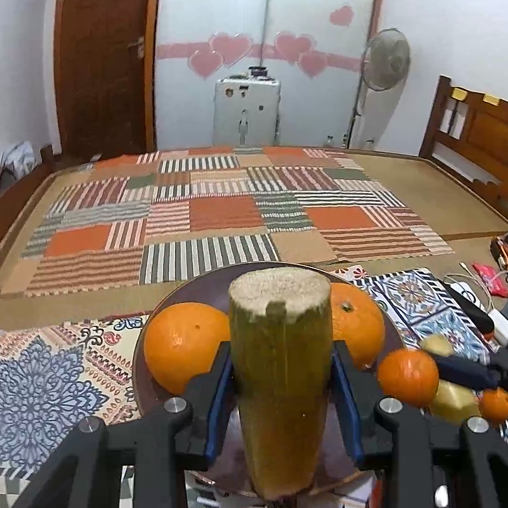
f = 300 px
object width the thick yellow-green stalk ... 0.032 meters
the thick yellow-green stalk distance from viewpoint ... 0.091 meters
